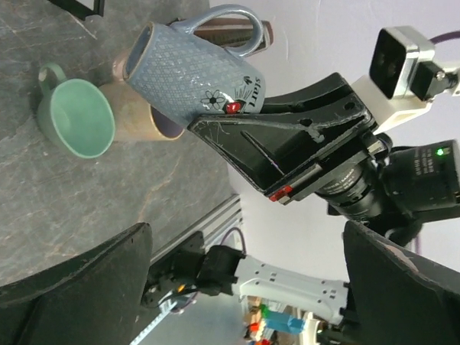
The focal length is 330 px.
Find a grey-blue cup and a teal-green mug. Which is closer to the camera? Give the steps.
Grey-blue cup: at (192, 76), depth ≈ 21.8 cm
Teal-green mug: at (75, 112), depth ≈ 43.4 cm
Compare the depths: 21.8 < 43.4
Closer to the camera: grey-blue cup
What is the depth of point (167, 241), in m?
0.65
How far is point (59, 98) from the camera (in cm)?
40.8
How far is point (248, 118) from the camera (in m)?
0.23
